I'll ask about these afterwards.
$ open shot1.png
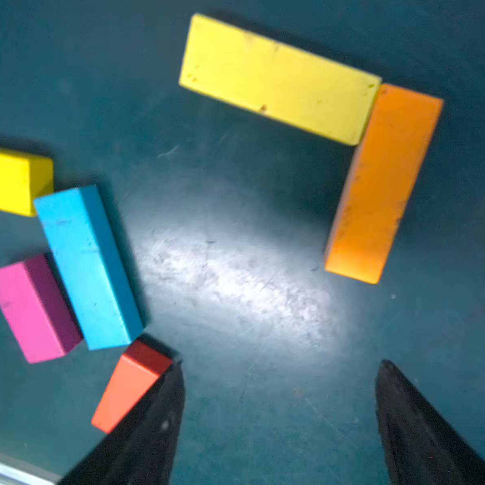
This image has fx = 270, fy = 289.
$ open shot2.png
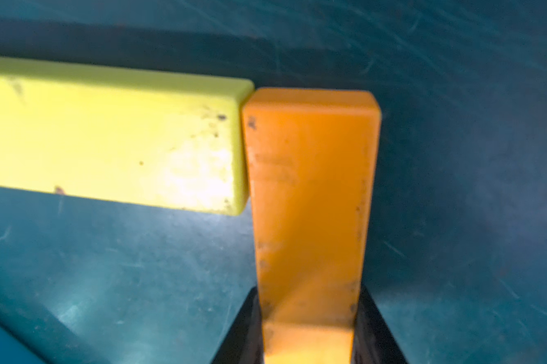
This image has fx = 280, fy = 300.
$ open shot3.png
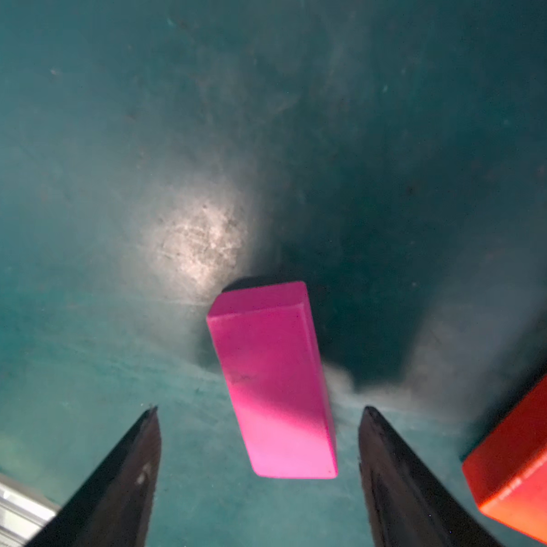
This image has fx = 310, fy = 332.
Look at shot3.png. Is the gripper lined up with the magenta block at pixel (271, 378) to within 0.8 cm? no
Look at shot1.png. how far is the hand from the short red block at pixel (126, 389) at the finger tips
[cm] 12.7
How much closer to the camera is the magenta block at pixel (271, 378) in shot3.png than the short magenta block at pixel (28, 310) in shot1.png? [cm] 7.4
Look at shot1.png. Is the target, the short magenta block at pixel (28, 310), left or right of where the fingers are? left
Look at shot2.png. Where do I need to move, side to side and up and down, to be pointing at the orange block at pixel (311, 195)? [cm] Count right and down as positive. [0.2, -5.1]
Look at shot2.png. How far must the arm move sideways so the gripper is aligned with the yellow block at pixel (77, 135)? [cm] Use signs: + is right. -5.1
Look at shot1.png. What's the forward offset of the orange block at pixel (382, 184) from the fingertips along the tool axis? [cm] 6.5
